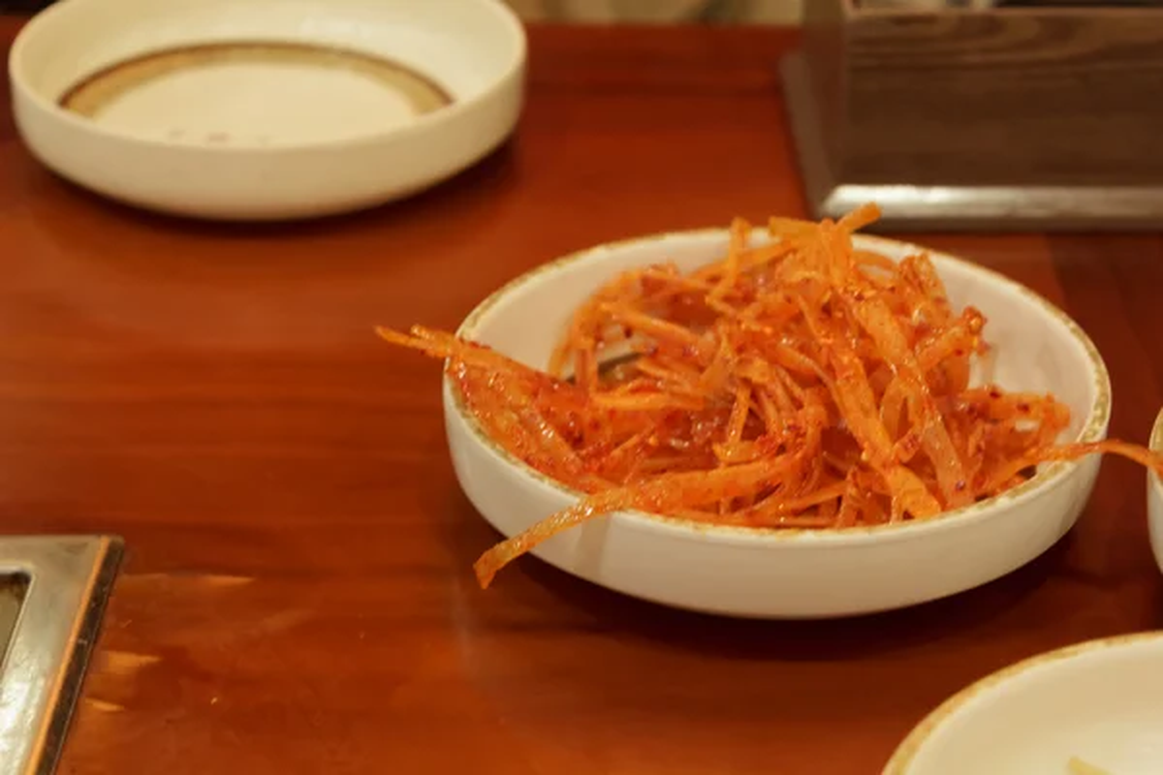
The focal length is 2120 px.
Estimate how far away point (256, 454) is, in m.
0.456
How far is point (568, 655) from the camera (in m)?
0.400
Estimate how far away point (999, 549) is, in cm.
38.5
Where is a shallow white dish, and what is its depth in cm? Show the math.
Pixel: (787, 557)
Endpoints: (450, 446), (1096, 469)
Span in the image = sqrt((1096 - 450)^2 + (469 - 446)^2) = 646 px
Real span: about 11.7 cm
Depth = focal length * real span / span in the image = 2120 * 11.7 / 646 = 38.4 cm
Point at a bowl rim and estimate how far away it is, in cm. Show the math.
Pixel: (803, 537)
Endpoints: (442, 380), (1100, 438)
Span in the image = sqrt((1100 - 442)^2 + (438 - 380)^2) = 661 px
Real span: about 11.8 cm
Depth = focal length * real span / span in the image = 2120 * 11.8 / 661 = 37.8 cm
